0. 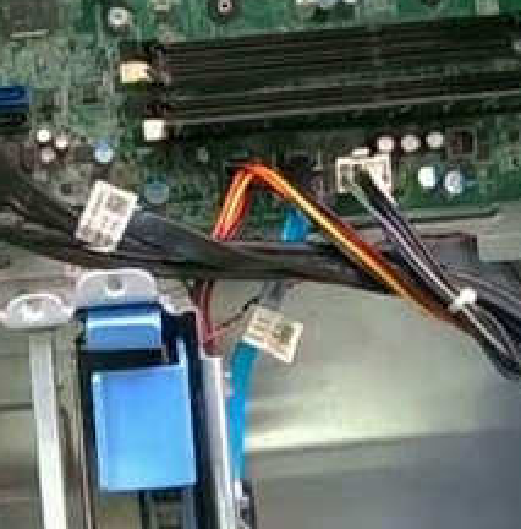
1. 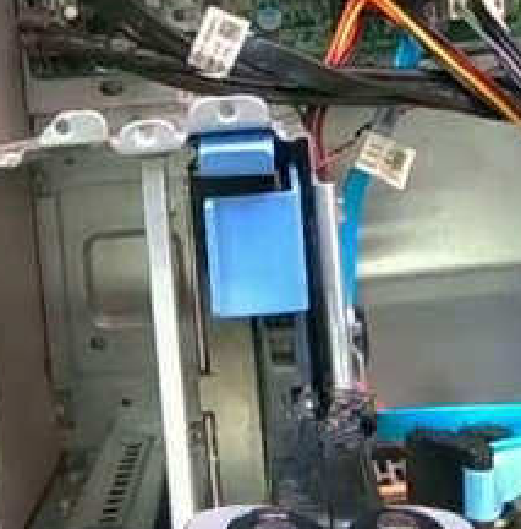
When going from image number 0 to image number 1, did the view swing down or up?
Down
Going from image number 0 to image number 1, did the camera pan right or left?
Left
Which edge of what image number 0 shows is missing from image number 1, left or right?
Right
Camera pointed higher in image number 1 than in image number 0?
No
